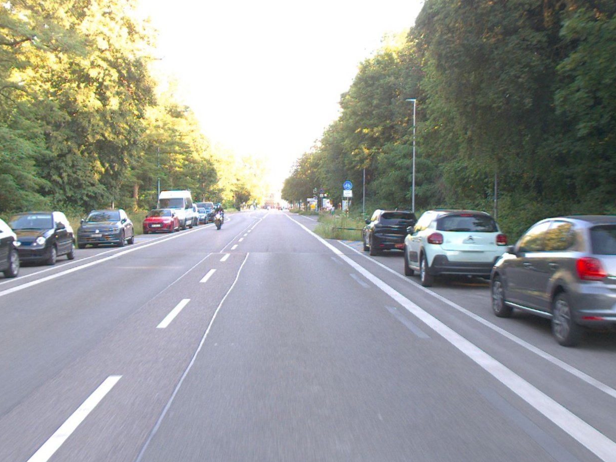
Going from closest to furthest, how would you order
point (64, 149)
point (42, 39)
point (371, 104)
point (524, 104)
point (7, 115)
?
point (524, 104) < point (42, 39) < point (7, 115) < point (64, 149) < point (371, 104)

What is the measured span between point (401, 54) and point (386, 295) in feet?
179

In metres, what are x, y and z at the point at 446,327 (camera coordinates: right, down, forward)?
(1.78, 1.18, 10.54)

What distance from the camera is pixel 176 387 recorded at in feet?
22.4

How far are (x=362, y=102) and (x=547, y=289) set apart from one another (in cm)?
6377

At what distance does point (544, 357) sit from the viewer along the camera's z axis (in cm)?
849

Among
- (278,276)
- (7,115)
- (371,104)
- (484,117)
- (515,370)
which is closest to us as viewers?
(515,370)

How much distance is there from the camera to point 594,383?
7.27 m

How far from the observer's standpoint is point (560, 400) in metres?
6.59

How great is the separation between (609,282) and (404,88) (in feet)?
203

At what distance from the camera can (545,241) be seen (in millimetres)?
10369

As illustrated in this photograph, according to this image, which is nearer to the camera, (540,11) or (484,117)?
(540,11)

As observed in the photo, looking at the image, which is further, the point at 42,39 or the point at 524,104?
the point at 42,39

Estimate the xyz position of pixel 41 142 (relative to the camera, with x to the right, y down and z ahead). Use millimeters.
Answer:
(-14903, -4736, 45101)

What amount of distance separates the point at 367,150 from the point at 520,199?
3597 cm

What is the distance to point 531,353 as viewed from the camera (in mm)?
8787

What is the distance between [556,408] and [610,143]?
18504mm

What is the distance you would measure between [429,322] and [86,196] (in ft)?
156

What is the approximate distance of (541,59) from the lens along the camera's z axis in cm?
2246

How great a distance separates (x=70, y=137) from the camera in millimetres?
53755

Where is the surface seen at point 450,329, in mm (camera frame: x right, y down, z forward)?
(1798, 1185, 10323)

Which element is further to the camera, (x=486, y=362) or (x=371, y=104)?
(x=371, y=104)

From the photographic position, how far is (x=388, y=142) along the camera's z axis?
6704 cm
